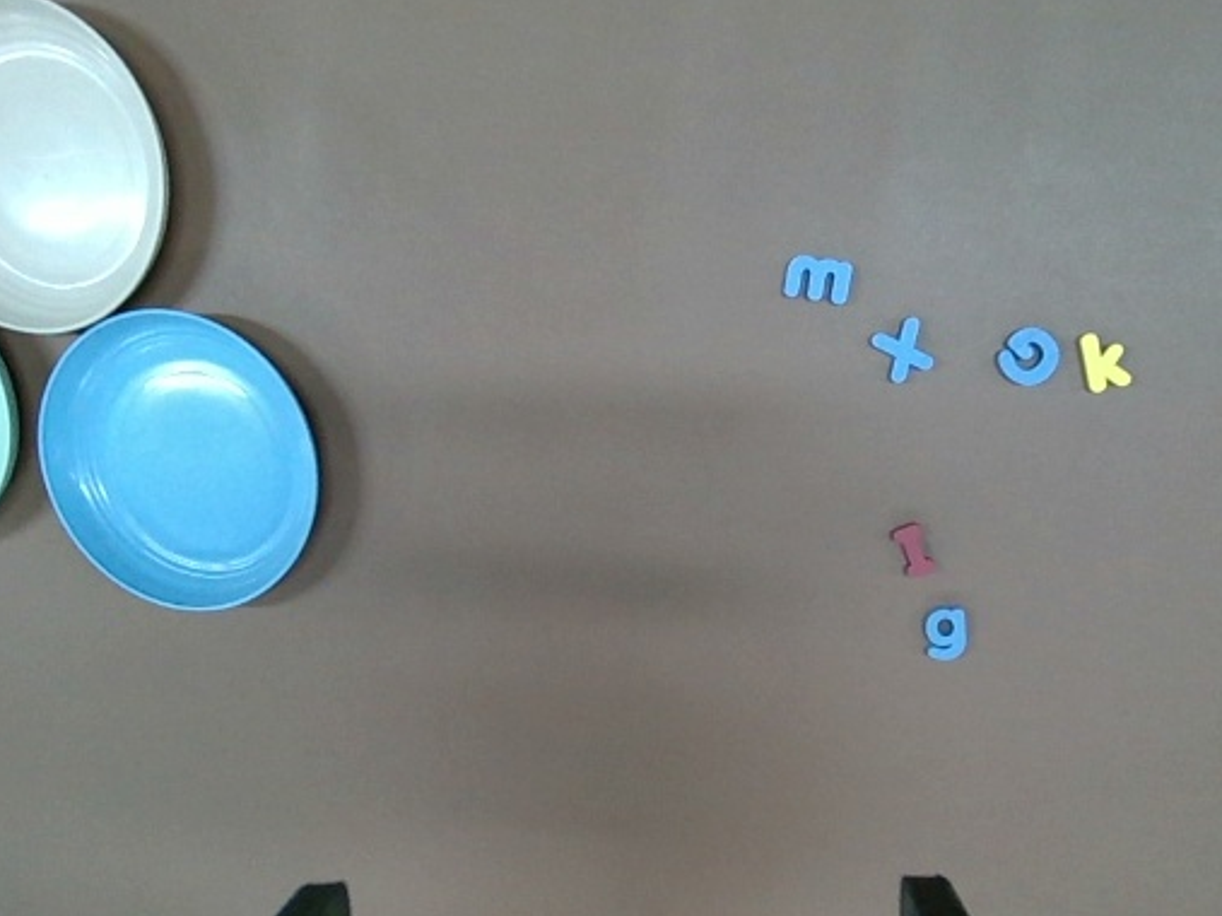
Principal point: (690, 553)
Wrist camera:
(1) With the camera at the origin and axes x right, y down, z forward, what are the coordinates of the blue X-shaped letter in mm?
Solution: [123, -120, 538]
